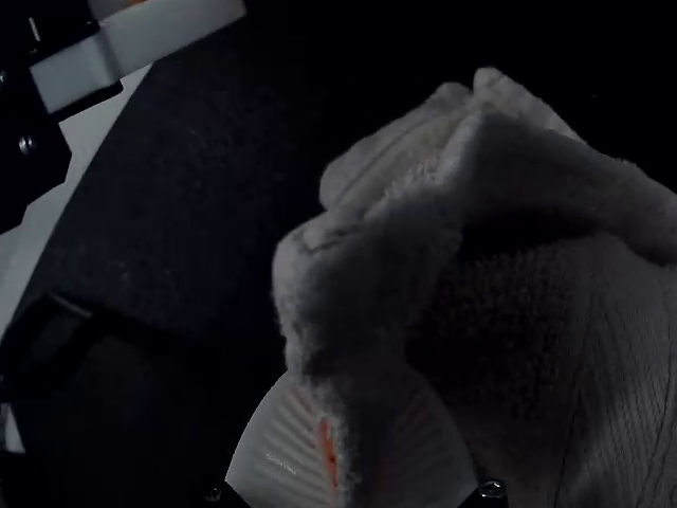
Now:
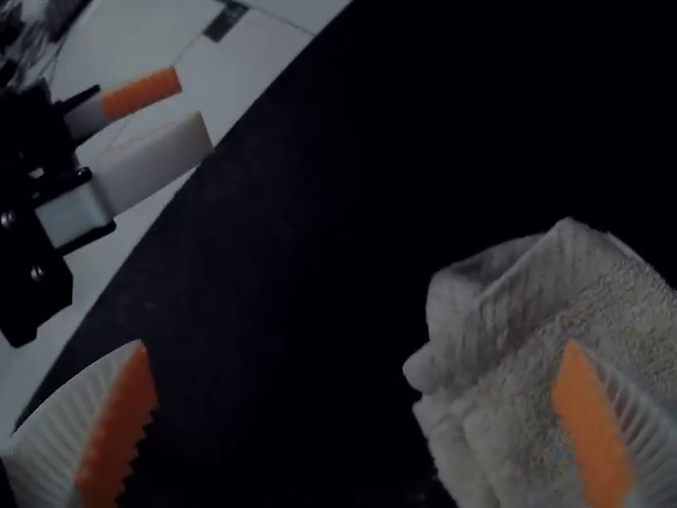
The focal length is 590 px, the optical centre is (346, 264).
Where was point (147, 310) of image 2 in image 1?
[108, 201]
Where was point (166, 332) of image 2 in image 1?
[124, 214]
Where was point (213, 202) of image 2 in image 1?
[162, 95]
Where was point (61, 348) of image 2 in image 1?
[35, 265]
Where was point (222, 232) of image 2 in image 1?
[170, 116]
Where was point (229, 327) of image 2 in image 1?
[177, 192]
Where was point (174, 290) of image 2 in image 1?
[130, 176]
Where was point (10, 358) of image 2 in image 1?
out of view
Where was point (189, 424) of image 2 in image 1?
[146, 290]
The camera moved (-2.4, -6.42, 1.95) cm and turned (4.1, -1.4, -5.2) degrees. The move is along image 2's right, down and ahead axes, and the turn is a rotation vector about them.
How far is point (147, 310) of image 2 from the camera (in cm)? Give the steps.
In image 1: (108, 201)
Lens distortion: too large to triangulate
Depth ≈ 38.0 cm
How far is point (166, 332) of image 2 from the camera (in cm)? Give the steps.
In image 1: (124, 214)
Lens distortion: too large to triangulate
Depth ≈ 35.9 cm
